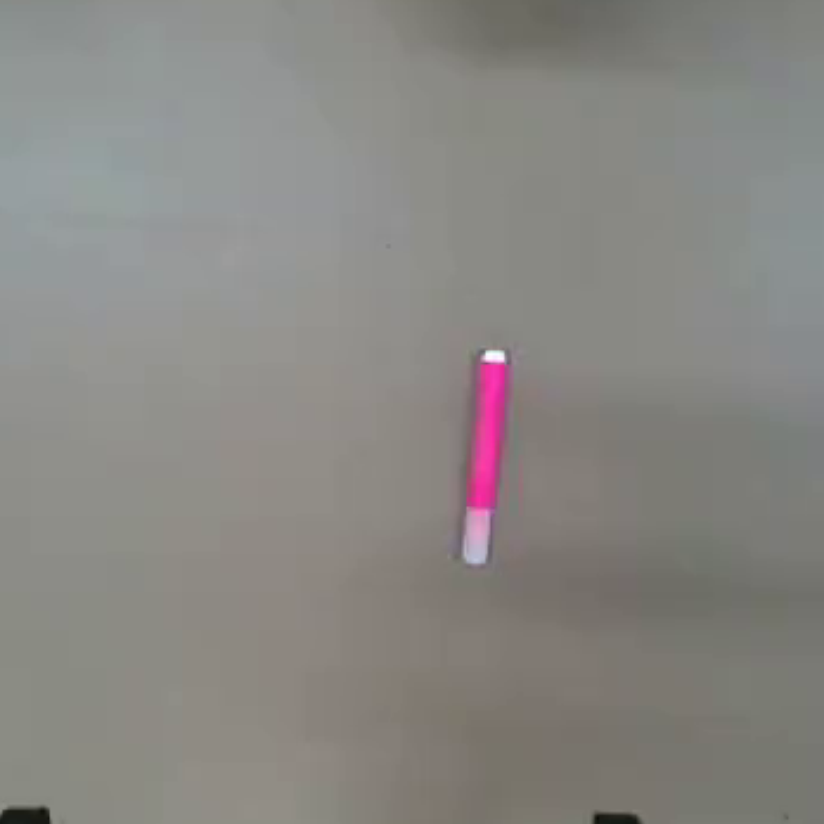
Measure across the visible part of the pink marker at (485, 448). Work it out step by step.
Real size ≈ 13.4 cm
Endpoints: (474, 565), (496, 350)
Size in the image = sqrt((496 - 474)^2 + (565 - 350)^2) = 216 px
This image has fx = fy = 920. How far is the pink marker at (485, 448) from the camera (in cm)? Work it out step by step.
Depth = focal length * real size / size in the image = 920 * 13.4 / 216 = 57.1 cm
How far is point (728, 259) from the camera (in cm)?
54.2
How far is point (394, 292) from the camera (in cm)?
55.2
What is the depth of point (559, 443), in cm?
57.2
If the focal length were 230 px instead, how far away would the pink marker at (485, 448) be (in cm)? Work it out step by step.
Depth = focal length * real size / size in the image = 230 * 13.4 / 216 = 14.3 cm
